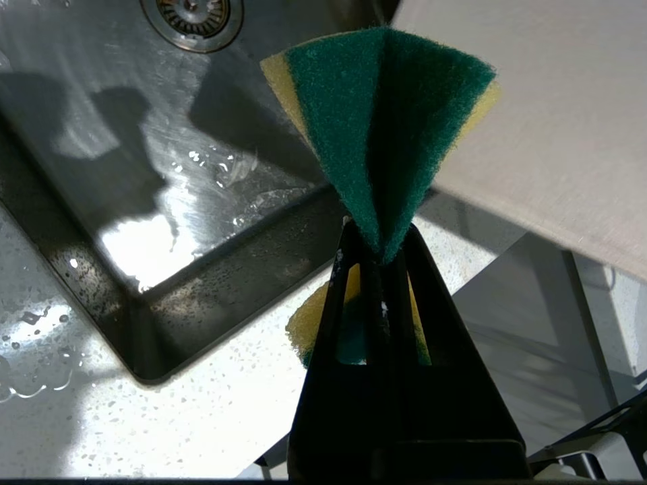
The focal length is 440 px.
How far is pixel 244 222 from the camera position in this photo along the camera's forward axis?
541 mm

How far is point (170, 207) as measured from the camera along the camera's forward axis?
50.6 cm

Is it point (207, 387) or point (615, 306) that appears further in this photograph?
point (615, 306)

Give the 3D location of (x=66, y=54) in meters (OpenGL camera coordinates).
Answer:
(-0.260, 0.191, -0.455)

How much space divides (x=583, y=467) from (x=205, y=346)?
17.31 inches

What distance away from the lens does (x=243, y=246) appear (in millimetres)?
530

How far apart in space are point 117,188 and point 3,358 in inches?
9.85

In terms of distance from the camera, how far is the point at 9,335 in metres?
0.271

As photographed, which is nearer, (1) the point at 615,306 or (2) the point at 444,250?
(2) the point at 444,250

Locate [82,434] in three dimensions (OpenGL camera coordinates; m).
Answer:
(-0.157, -0.125, -0.289)

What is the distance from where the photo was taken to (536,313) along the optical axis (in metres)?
0.703

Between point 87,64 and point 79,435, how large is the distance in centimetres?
36.7

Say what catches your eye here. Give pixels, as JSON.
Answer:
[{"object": "sponge", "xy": [381, 128]}, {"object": "board", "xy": [616, 135]}]

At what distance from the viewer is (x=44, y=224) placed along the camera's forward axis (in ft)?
1.133

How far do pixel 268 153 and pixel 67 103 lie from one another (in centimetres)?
21.8

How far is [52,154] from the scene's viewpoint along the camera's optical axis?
0.455 metres

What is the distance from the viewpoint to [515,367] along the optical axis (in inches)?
33.82

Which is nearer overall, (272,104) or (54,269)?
(54,269)
